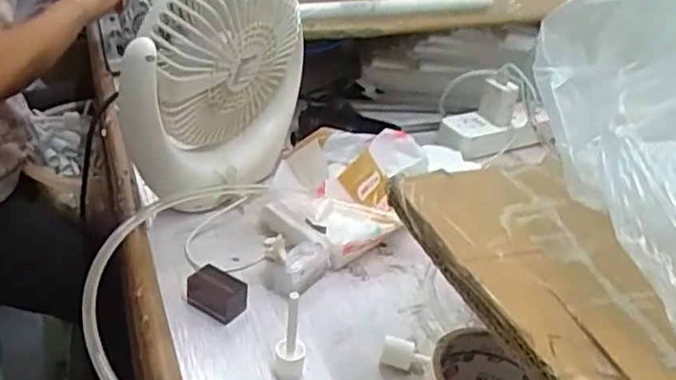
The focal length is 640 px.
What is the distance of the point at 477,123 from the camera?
727 millimetres

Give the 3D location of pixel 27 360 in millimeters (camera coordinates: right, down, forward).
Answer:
(-600, 329, 1218)

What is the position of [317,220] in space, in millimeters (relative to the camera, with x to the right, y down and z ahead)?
(-16, 24, 501)

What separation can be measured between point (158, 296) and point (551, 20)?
0.316 m

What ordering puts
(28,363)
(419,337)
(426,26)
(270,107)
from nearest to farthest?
(419,337) → (270,107) → (426,26) → (28,363)

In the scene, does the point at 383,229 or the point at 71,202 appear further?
the point at 71,202

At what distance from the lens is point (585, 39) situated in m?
0.355

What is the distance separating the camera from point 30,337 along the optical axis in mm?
1204

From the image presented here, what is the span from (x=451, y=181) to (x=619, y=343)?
133 millimetres

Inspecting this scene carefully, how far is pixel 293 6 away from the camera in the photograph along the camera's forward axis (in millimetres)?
552

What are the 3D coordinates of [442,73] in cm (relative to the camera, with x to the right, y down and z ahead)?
(13.5, -15.1, 82.7)

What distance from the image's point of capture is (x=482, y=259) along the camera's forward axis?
307 millimetres

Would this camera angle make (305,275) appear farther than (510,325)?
Yes

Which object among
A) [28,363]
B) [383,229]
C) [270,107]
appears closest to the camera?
[383,229]

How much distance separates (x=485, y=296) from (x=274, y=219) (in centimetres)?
29.1

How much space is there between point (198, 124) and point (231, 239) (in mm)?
106

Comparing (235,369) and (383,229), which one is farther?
(383,229)

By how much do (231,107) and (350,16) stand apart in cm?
20.0

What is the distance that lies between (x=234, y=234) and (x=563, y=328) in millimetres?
333

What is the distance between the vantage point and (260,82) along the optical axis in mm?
574

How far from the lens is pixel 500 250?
31.5 cm

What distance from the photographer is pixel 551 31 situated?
34.8cm

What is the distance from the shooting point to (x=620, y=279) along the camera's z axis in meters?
0.301
